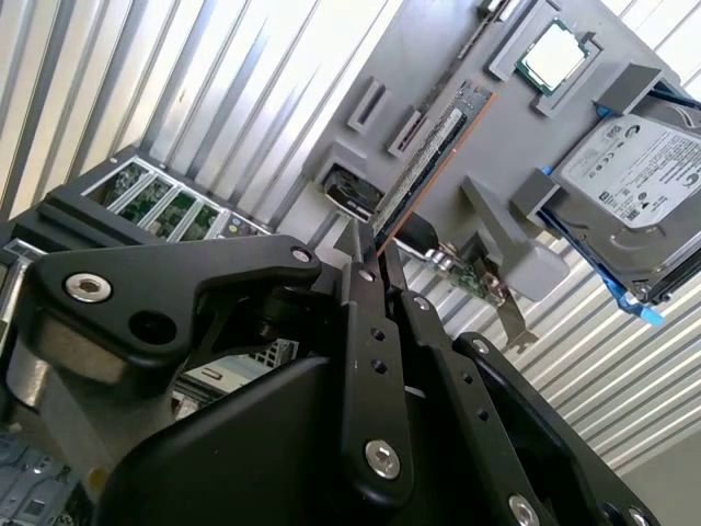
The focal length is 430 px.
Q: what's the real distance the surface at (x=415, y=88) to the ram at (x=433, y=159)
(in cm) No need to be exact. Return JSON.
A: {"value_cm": 21}
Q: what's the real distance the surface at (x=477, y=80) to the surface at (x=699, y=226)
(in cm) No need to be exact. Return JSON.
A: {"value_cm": 17}
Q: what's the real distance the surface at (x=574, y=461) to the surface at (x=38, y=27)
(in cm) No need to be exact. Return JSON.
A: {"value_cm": 40}
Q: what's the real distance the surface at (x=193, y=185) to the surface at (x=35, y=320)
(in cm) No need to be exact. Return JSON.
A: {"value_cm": 31}
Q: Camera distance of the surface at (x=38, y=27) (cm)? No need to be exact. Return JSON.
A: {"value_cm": 30}
